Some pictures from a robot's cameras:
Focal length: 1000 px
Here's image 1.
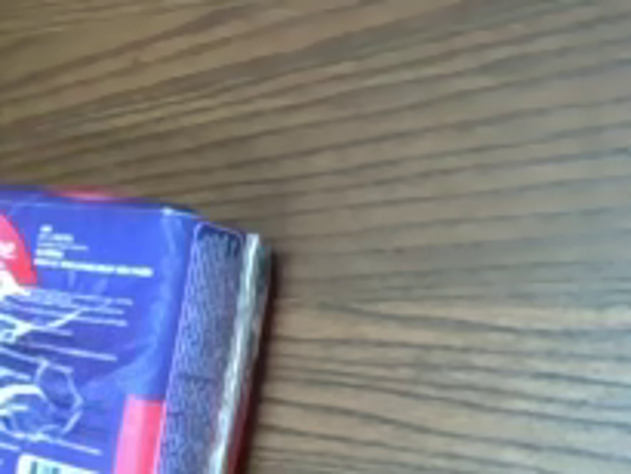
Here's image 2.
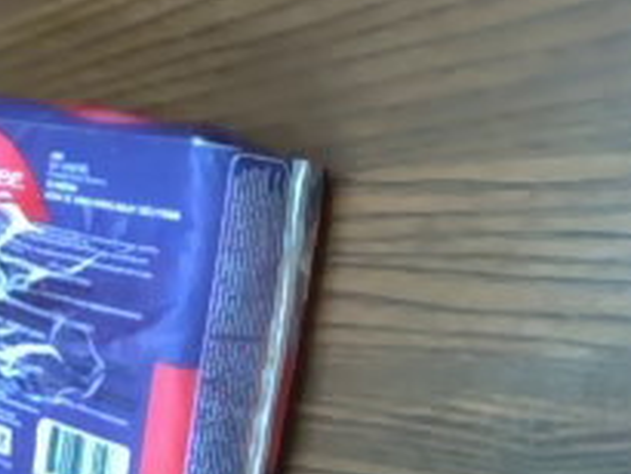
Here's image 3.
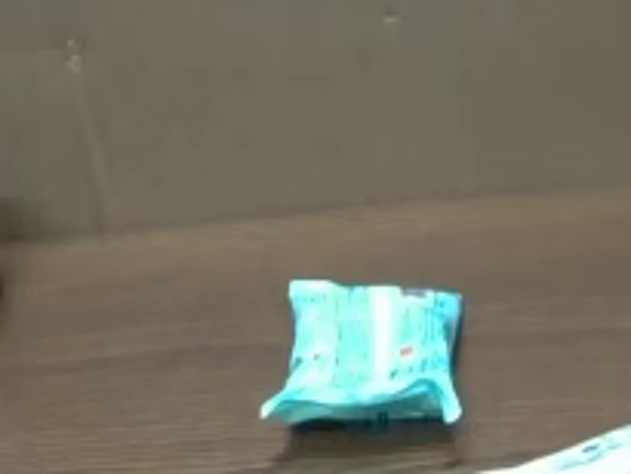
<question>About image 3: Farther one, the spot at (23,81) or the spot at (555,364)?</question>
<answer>The spot at (23,81).</answer>
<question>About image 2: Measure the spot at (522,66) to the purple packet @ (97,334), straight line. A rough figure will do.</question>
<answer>0.14m.</answer>
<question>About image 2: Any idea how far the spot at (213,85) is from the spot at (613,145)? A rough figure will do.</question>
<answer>0.13m.</answer>
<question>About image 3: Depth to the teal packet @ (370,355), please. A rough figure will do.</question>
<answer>0.43m.</answer>
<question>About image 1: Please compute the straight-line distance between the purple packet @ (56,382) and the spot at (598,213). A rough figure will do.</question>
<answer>0.18m.</answer>
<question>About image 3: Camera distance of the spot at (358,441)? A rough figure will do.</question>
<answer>0.42m.</answer>
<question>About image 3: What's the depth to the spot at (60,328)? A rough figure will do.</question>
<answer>0.54m.</answer>
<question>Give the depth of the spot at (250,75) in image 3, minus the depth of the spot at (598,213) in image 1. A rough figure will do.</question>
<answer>0.28m.</answer>
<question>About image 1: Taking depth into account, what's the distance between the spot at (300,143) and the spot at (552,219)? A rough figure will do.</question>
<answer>0.10m.</answer>
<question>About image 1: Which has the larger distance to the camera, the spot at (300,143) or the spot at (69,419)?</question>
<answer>The spot at (300,143).</answer>
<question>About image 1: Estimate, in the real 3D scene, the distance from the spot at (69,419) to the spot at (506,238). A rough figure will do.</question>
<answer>0.15m.</answer>
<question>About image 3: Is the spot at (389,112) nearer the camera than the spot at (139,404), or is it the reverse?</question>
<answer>The spot at (139,404).</answer>
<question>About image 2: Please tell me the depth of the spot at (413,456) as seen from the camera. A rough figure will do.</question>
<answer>0.30m.</answer>
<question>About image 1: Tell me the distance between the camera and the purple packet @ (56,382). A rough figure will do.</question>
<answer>0.32m.</answer>
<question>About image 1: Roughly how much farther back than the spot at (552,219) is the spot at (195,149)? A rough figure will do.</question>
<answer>0.06m.</answer>
